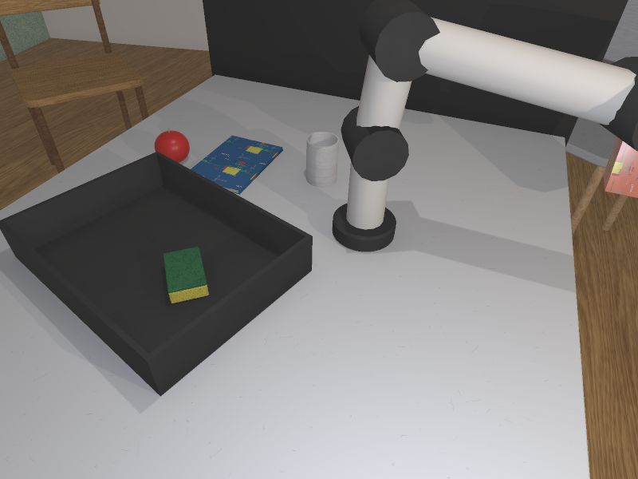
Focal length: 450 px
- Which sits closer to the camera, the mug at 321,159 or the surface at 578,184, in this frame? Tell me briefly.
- The mug at 321,159, I think.
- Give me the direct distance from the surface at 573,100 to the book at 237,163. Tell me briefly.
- Just about 658 millimeters.
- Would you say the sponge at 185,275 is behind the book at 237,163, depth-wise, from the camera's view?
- No.
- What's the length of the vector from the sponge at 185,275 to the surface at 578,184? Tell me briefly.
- Looks like 2080 millimeters.
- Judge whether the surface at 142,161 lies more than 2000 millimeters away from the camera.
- No.
